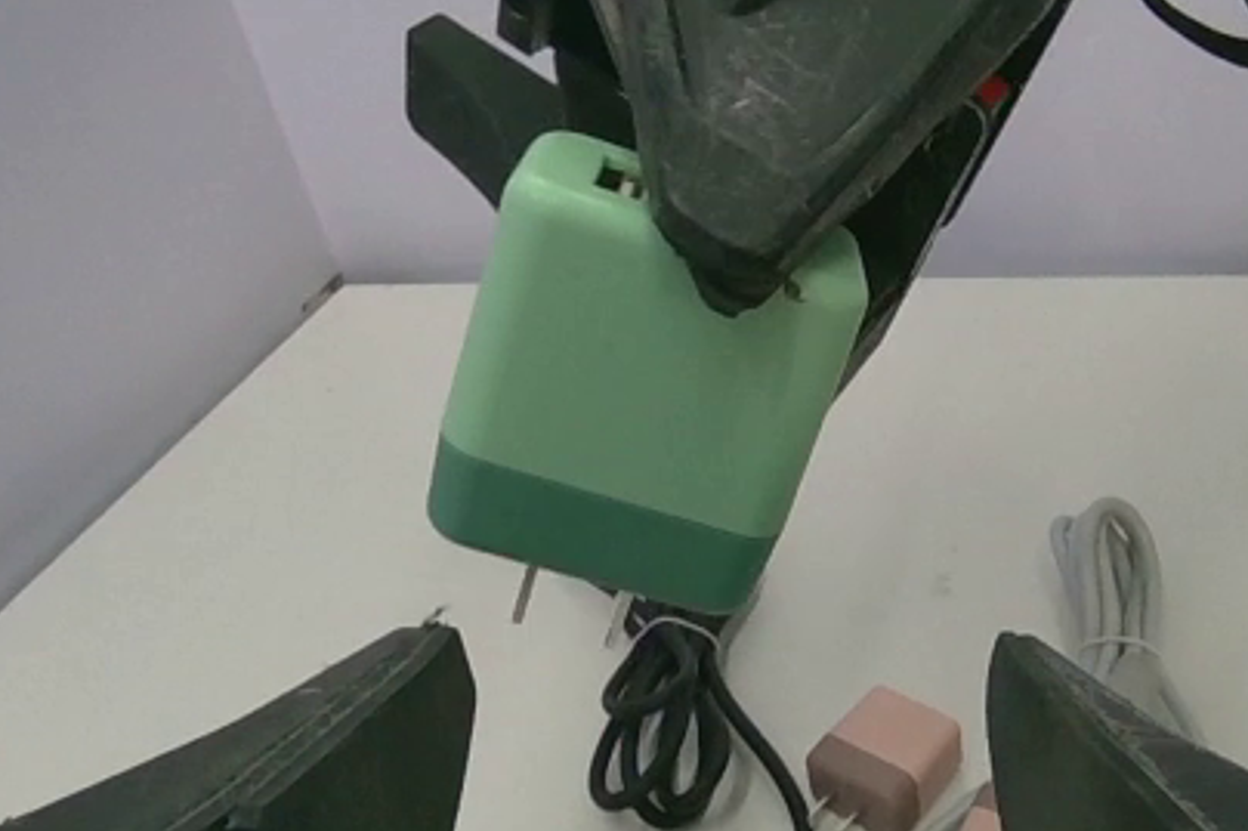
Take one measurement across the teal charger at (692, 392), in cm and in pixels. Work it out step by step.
True span ≈ 3.8 cm
Edge pixels: (470, 324), (816, 430)
Span in the image = √((816 − 470)² + (430 − 324)²) = 362 px
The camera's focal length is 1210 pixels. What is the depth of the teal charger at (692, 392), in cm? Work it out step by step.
Distance = focal length × true span / span in the image = 1210 × 3.8 / 362 = 12.7 cm
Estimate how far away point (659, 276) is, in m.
0.122
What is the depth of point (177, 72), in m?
0.773
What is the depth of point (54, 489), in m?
0.708
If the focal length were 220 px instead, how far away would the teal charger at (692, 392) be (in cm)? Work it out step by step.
Distance = focal length × true span / span in the image = 220 × 3.8 / 362 = 2.3 cm
